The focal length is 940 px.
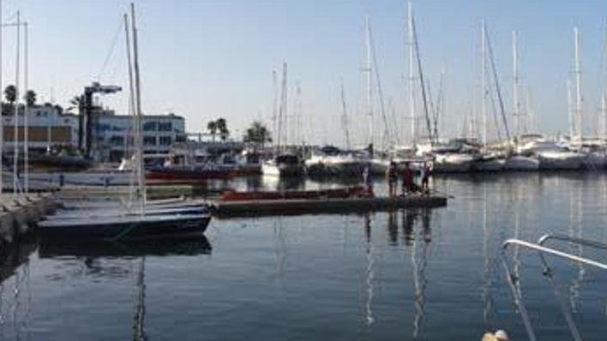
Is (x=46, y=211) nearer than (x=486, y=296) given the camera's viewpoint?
No

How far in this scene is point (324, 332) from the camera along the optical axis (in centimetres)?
1866

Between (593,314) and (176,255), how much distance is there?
1563cm

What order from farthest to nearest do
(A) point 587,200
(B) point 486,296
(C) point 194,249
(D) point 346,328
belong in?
(A) point 587,200 > (C) point 194,249 > (B) point 486,296 > (D) point 346,328

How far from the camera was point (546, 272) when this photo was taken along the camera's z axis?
1148 centimetres

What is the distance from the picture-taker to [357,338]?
59.4 ft

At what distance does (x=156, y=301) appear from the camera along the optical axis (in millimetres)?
22738

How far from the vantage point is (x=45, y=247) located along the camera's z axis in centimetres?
3477

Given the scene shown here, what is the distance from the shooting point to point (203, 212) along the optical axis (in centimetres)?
3706

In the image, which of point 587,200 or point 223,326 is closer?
point 223,326

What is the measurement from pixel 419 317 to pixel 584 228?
22416mm

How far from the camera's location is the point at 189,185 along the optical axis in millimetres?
67025

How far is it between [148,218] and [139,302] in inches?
527

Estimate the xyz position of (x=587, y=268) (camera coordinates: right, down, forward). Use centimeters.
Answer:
(822, 284, 2743)

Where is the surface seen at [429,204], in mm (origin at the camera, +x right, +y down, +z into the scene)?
(6691, 1804, 50385)

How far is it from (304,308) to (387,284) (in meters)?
4.05

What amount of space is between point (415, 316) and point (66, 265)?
14.2 metres

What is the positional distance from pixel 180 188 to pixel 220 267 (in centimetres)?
3262

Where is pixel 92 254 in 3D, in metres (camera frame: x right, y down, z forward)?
(-7.40, 2.93, 32.96)

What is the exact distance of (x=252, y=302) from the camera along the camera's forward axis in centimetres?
2202

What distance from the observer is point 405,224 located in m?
41.4

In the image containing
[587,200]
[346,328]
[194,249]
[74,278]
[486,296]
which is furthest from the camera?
[587,200]
